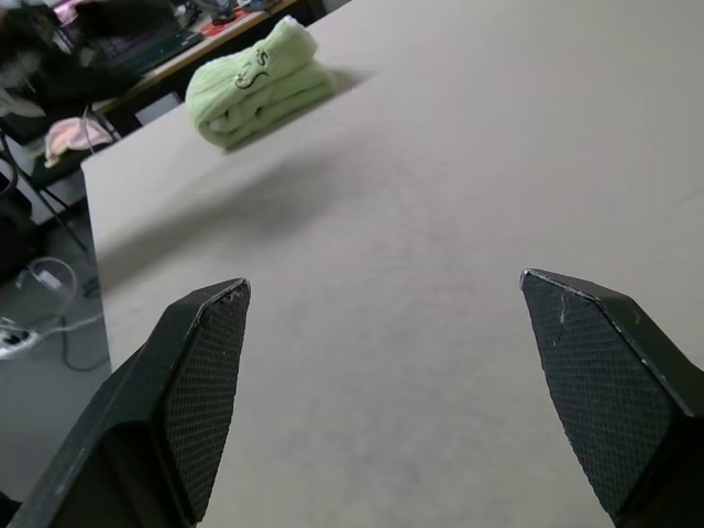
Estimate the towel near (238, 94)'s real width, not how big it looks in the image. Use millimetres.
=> 76 millimetres or so.
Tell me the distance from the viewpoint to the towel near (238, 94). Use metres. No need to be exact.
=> Around 0.43 metres.
